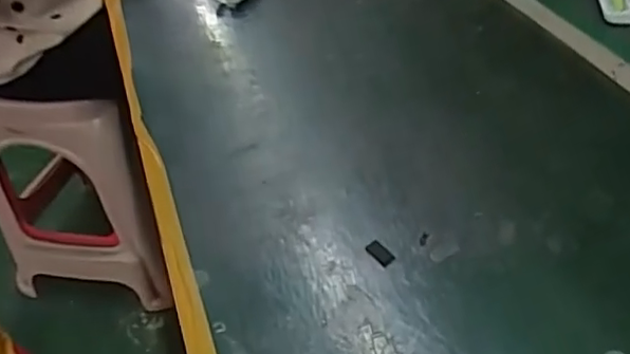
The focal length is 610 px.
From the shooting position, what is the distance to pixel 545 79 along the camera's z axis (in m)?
0.557

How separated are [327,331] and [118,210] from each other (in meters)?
0.866

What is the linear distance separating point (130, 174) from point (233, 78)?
1.904ft

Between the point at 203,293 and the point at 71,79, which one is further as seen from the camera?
the point at 71,79

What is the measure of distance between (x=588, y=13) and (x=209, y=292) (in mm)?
496

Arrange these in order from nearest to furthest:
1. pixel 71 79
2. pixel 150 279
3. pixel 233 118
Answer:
pixel 233 118 → pixel 71 79 → pixel 150 279

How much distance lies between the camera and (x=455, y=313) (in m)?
0.384

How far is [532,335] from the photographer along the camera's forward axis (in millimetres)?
363

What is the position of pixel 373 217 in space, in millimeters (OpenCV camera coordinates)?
(45, 30, 454)

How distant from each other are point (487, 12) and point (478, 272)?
0.352 metres

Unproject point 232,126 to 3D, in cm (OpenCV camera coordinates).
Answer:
(-7.3, -4.6, 56.2)

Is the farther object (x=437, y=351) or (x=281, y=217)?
(x=281, y=217)

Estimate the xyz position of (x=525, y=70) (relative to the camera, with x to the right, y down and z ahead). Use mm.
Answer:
(210, -106, 579)

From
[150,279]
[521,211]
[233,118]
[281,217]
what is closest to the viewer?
[521,211]

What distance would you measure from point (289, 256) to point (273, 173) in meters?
0.095

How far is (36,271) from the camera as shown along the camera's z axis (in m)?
1.295

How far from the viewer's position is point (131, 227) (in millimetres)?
1196

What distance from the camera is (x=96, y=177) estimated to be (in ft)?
3.724

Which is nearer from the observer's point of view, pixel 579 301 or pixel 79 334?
pixel 579 301

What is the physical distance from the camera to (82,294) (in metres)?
1.334

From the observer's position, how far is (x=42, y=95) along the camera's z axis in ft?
3.353

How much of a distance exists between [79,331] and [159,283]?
234 millimetres

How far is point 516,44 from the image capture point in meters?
0.598
